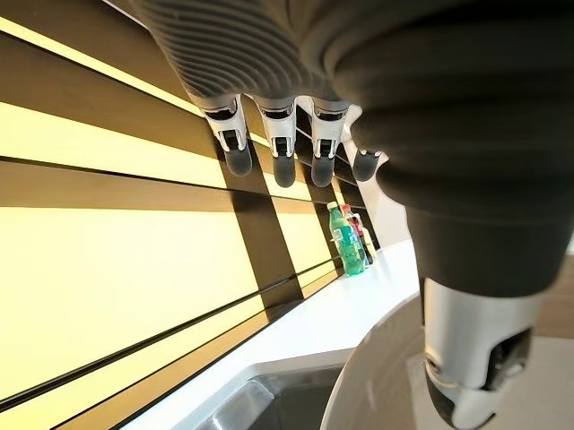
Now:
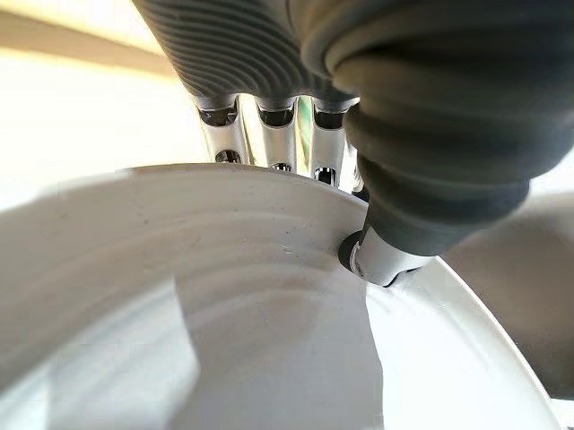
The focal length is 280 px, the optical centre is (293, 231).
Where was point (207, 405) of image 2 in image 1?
out of view
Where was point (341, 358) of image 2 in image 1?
out of view
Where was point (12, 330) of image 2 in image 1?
out of view
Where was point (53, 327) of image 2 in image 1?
out of view
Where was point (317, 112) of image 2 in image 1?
on the gripper
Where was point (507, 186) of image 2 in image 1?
on the gripper
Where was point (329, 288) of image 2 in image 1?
out of view
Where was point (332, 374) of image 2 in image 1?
out of view
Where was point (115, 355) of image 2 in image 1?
out of view
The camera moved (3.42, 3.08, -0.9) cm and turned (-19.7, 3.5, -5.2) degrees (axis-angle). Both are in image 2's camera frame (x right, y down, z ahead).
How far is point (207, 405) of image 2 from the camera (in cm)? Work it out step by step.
In image 1: out of view, so can't triangulate
Depth by eye ≈ 9.6 cm
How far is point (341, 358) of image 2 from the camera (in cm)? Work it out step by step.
In image 1: out of view, so can't triangulate
Depth by eye ≈ 12.1 cm
